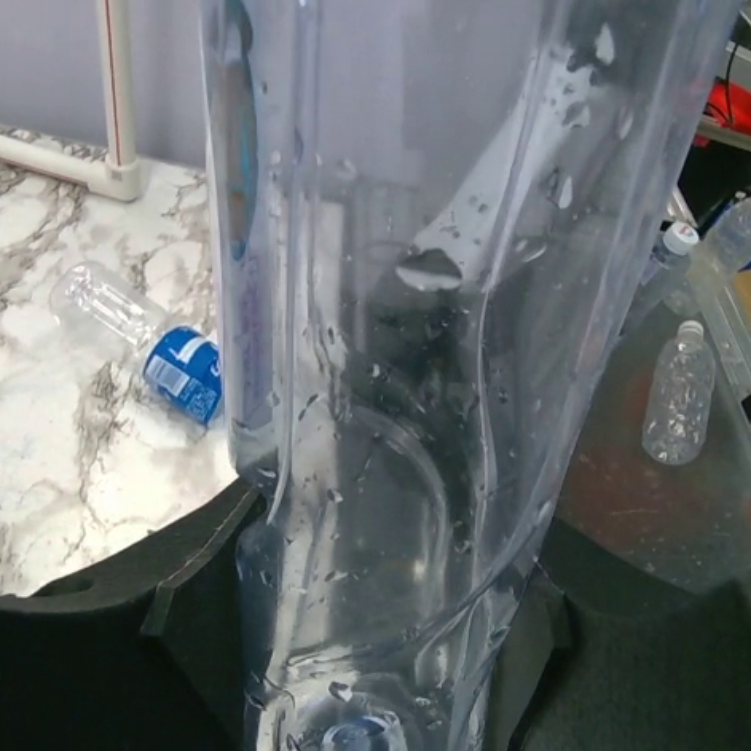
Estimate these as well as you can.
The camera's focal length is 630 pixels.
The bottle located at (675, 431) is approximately 6.3 cm in width.
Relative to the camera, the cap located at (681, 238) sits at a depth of 62.7 cm.
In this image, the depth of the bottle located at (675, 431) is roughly 66.2 cm.
